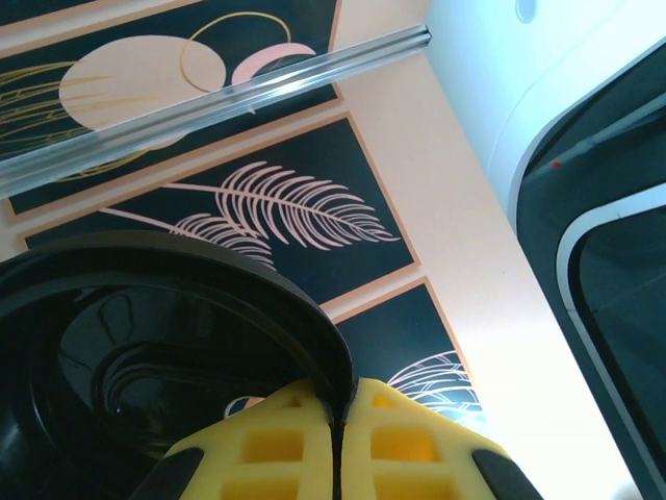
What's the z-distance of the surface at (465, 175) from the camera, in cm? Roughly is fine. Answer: 81
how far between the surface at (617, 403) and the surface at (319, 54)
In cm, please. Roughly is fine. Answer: 293
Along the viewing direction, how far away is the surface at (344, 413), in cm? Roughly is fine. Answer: 8
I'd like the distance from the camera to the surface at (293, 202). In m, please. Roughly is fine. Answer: 0.76
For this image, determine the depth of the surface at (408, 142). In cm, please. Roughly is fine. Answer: 80
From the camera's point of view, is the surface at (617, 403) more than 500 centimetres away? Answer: no
